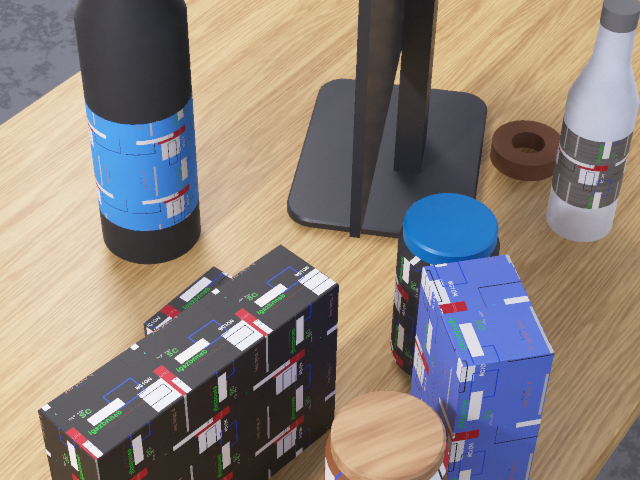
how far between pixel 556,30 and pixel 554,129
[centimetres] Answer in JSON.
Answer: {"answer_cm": 17.4}
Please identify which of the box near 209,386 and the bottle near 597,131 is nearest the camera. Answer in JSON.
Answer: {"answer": "box"}
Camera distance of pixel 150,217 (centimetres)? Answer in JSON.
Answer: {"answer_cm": 112.1}
